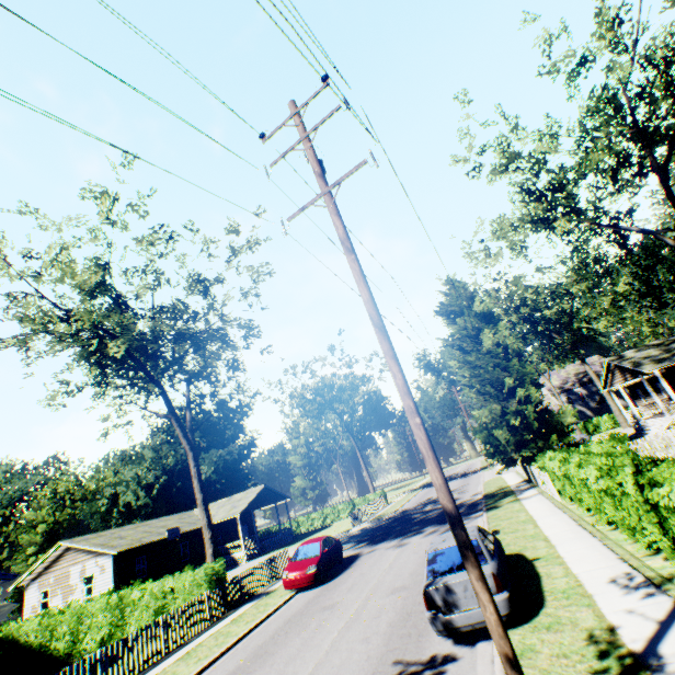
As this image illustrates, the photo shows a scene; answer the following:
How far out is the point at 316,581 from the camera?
16065 mm

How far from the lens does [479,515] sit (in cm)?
1975

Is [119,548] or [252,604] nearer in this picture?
[252,604]

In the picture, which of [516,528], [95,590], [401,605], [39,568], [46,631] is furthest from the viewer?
[39,568]

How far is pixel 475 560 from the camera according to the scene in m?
4.59

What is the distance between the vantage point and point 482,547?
824 cm

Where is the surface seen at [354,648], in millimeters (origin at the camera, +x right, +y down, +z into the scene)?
(428, 7705, 8817)

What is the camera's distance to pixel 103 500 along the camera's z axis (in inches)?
2066

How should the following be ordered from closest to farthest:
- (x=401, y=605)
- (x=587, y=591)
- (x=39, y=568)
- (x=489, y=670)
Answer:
(x=489, y=670) < (x=587, y=591) < (x=401, y=605) < (x=39, y=568)

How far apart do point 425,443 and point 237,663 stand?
1043 centimetres

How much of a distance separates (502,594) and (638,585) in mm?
2707

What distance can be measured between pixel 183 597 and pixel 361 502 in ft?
108

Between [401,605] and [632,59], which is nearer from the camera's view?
[401,605]

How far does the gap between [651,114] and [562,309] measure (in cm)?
3202

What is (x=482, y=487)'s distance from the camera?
100ft

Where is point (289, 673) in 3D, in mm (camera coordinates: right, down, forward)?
(-1153, 8159, 8650)

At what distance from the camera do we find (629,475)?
756 centimetres

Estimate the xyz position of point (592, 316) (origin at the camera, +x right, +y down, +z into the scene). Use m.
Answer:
(32.93, -2.82, 45.12)

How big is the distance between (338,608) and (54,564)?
32.2 metres

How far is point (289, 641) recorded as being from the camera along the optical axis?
10680 mm

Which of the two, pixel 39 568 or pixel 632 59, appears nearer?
pixel 632 59

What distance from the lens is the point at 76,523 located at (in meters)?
80.7

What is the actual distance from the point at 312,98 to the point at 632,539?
14.0 metres
